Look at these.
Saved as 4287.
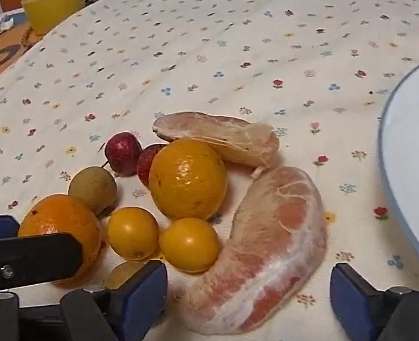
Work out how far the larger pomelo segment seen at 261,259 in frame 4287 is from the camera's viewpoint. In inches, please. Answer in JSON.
{"result_in": 6.5}
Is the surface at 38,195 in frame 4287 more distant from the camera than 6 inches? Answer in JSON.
{"result": true}
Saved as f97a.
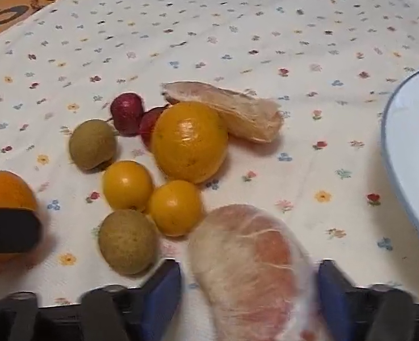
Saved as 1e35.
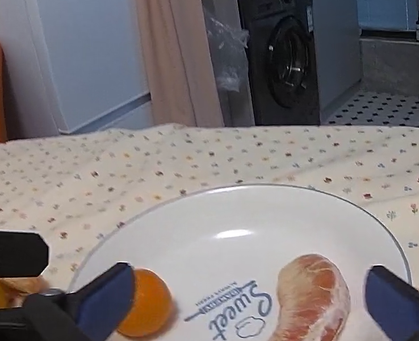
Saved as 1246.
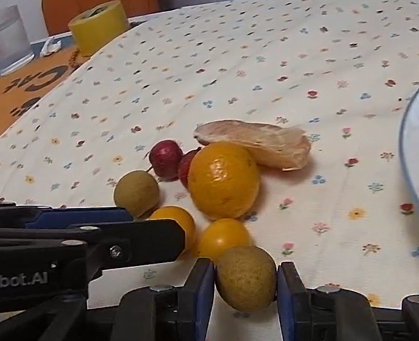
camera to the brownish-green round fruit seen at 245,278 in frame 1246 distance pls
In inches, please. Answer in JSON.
{"result_in": 5.3}
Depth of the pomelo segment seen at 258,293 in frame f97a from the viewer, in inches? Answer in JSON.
{"result_in": 5.1}
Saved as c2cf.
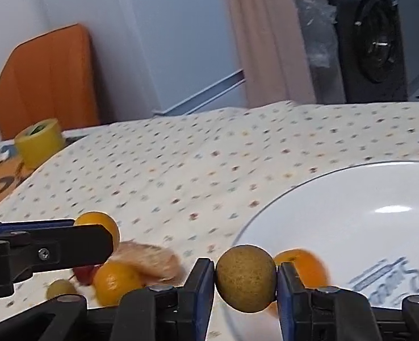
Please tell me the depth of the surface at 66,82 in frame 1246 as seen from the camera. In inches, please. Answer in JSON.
{"result_in": 17.9}
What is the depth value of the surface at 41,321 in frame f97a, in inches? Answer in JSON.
{"result_in": 3.3}
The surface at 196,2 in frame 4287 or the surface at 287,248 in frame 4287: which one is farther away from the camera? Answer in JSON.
{"result": "surface at 196,2 in frame 4287"}
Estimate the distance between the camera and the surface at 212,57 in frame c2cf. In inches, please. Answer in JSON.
{"result_in": 48.4}
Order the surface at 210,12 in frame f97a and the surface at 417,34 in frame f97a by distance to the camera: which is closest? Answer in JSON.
{"result": "surface at 417,34 in frame f97a"}
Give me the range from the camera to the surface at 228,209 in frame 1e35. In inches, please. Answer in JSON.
{"result_in": 12.8}
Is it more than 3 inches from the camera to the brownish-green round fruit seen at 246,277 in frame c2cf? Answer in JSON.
{"result": true}
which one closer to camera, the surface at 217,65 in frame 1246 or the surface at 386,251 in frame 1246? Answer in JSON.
{"result": "surface at 386,251 in frame 1246"}
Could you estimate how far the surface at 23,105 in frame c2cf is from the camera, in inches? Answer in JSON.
{"result_in": 51.9}
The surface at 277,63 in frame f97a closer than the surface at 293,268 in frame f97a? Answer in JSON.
{"result": false}
